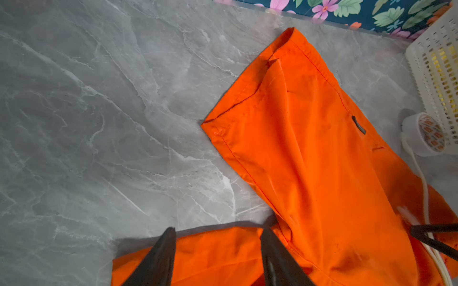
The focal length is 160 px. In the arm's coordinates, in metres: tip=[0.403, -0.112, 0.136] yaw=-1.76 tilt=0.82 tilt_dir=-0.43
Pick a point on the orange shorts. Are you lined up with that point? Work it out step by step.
Orange shorts: pixel (317, 162)
Spot straight below the gripper: (194, 218)
Offset right in the image ≈ 0.202 m
Offset up in the image ≈ 0.076 m
Image right, in the arm's axes = (cos(yaw), sin(yaw)) = (cos(-1.76), sin(-1.76)) = (-0.188, -0.982)
Image up, in the arm's axes = (-sin(yaw), cos(yaw)) = (0.982, -0.188)
Move = offset right * image right + offset up * image up = 0.202 * (-0.188, -0.982) + 0.076 * (0.982, -0.188) = (0.037, -0.213) m
Goal = tip + move = (0.403, -0.112) + (0.037, -0.213) = (0.440, -0.325) m
Length of the move = sqrt(0.037^2 + (-0.213)^2) = 0.216 m
Lined up (within 0.02 m)? 0.216 >= 0.02, so no
